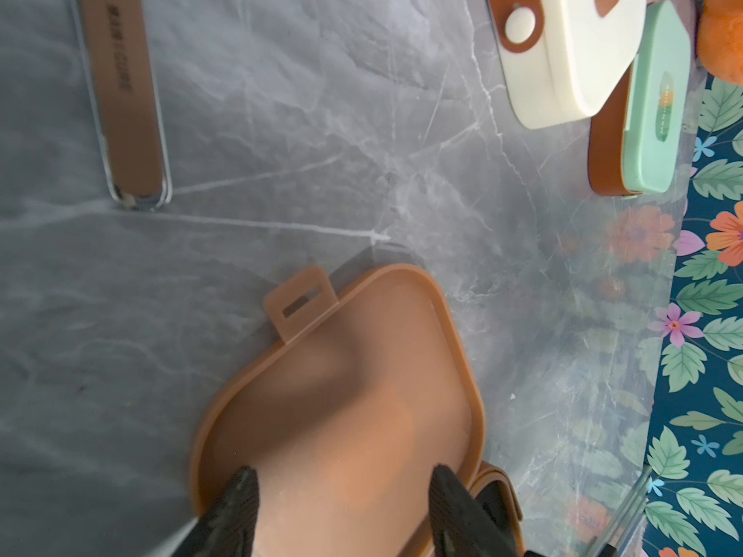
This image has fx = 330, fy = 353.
How would you describe where the lid at x=356, y=407 is, relative to the fingers, on all three gripper axes? Use meters.
0.003 right; 0.000 up; 0.027 forward
